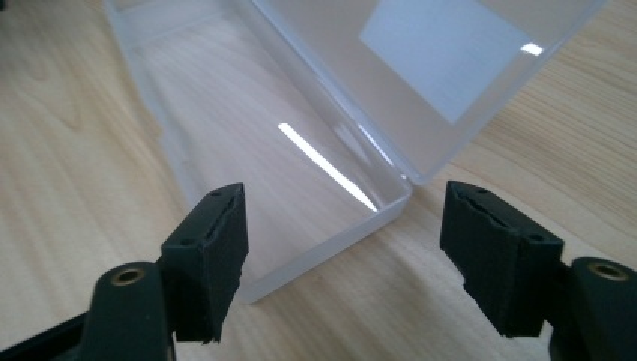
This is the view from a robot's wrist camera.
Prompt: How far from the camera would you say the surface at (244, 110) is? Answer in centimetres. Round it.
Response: The surface at (244, 110) sits about 16 cm away.

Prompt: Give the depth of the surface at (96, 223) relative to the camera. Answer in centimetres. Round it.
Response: The depth is 13 cm.

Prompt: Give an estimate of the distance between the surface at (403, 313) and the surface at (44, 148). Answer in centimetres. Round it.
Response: Around 18 cm.

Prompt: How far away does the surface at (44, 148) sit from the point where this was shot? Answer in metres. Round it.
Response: Roughly 0.15 m.

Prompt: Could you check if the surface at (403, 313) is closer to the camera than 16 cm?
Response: yes

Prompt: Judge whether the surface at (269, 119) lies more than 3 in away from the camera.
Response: yes

